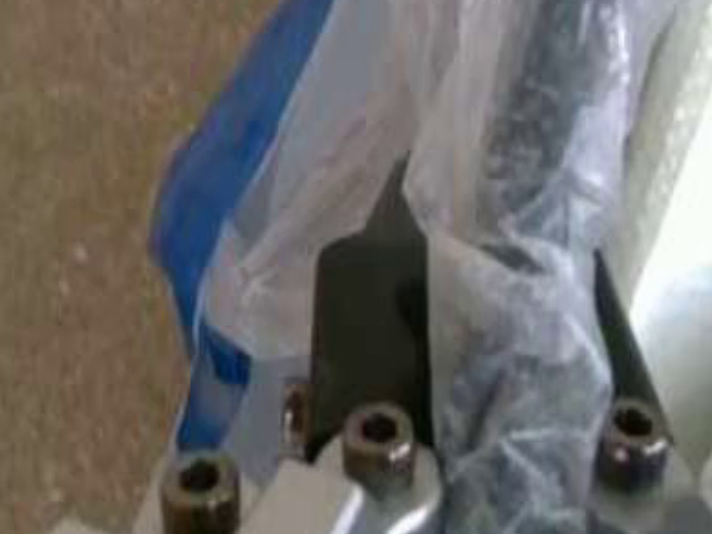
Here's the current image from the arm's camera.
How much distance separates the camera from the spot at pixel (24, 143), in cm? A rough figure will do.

around 41cm

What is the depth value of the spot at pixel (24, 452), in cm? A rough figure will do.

around 37cm

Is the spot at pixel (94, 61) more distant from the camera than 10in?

yes

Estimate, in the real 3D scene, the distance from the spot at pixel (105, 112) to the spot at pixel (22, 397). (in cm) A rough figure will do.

around 11cm

